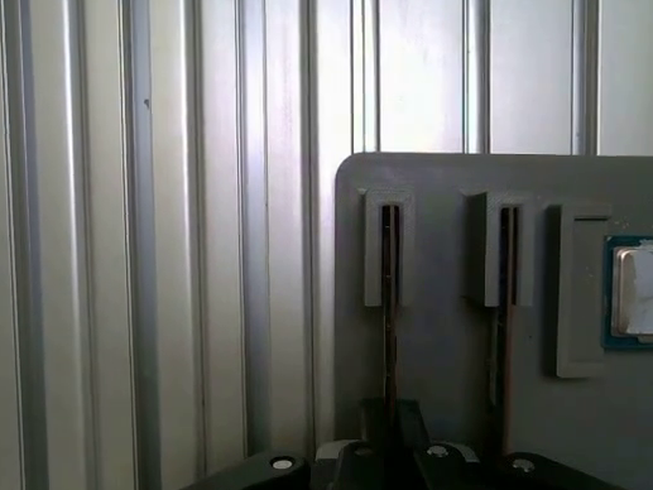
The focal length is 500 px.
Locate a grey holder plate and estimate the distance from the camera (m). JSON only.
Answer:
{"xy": [442, 370], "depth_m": 0.167}

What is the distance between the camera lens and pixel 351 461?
0.107 m

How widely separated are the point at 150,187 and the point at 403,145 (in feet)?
0.292

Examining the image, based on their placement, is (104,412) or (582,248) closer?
(582,248)

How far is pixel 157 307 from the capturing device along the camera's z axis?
17.8 centimetres

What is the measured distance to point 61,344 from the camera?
17.9 centimetres

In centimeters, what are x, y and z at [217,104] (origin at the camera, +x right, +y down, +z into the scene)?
(-3.7, -4.9, 17.6)

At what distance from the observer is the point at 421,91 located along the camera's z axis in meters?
0.174

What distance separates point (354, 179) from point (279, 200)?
0.028 m

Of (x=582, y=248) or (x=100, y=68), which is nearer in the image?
(x=582, y=248)

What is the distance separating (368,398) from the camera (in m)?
0.165

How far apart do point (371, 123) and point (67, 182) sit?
107mm

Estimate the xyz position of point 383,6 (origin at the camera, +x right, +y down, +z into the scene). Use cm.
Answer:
(2.0, -8.3, 17.5)

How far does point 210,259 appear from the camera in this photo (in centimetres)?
17.7

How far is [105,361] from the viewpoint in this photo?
0.179 m

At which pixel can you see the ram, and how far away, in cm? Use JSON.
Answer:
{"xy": [390, 312], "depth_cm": 16.1}

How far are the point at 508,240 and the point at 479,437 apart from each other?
71 millimetres

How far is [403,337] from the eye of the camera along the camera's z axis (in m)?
0.167
